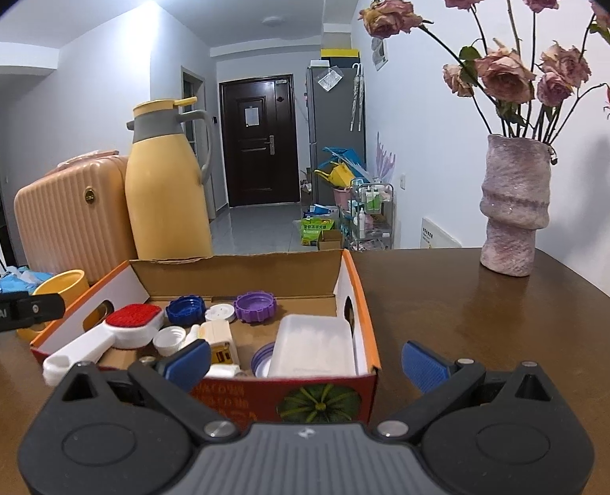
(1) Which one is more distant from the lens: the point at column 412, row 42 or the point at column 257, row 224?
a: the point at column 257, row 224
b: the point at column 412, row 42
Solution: a
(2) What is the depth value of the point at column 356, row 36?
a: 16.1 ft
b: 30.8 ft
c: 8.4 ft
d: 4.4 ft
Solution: c
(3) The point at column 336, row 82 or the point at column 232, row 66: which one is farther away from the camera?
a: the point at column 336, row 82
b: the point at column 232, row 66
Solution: b
